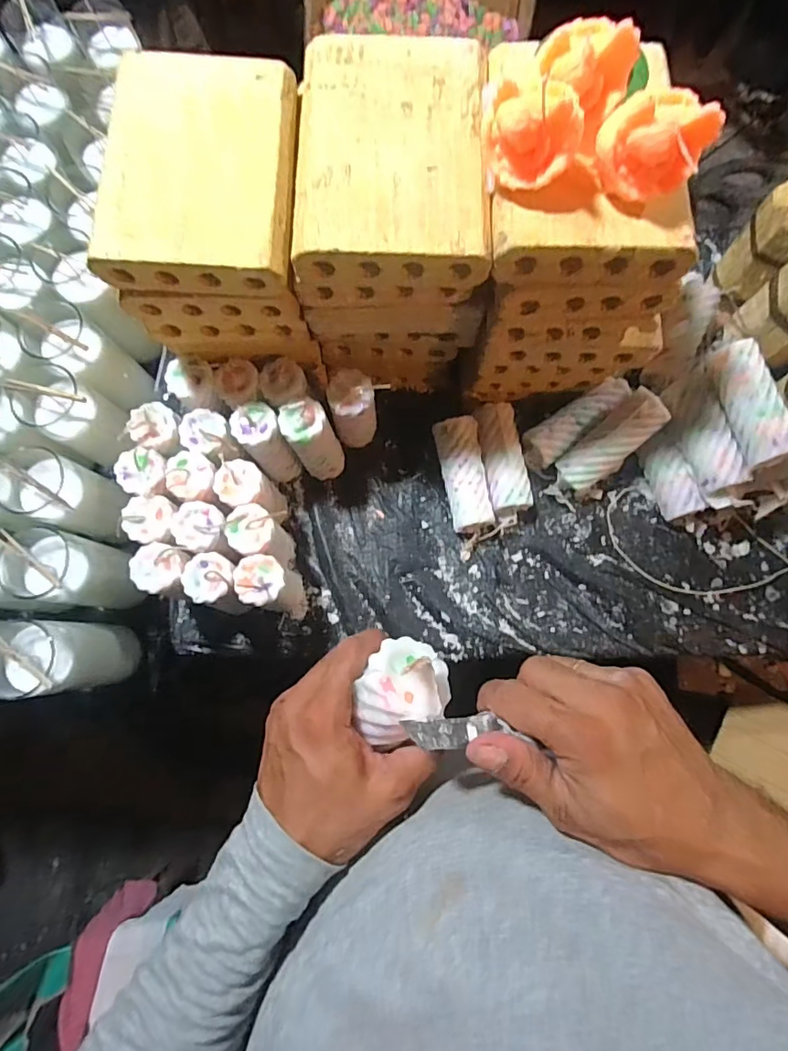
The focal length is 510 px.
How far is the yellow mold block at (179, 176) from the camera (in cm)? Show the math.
Opposite edges: (192, 55), (192, 293)
Physical size ≈ 21.0 cm
Apparent size = 293 - 55 = 238 px
Distance = focal length × physical size / apparent size = 510 × 21.0 / 238 = 45.0 cm
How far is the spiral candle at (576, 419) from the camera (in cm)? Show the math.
Opposite edges: (525, 459), (628, 382)
Physical size ≈ 16.5 cm
Apparent size = √((628 - 525)² + (459 - 382)²) = 129 px
Distance = focal length × physical size / apparent size = 510 × 16.5 / 129 = 65.2 cm
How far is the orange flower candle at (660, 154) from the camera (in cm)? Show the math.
Opposite edges: (597, 135), (720, 135)
Physical size ≈ 9.0 cm
Apparent size = 720 - 597 = 123 px
Distance = focal length × physical size / apparent size = 510 × 9.0 / 123 = 37.3 cm
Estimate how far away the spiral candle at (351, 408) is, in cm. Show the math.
Opposite edges: (349, 369), (355, 449)
Physical size ≈ 9.7 cm
Apparent size = √((355 - 349)² + (449 - 369)²) = 80 px
Distance = focal length × physical size / apparent size = 510 × 9.7 / 80 = 61.8 cm
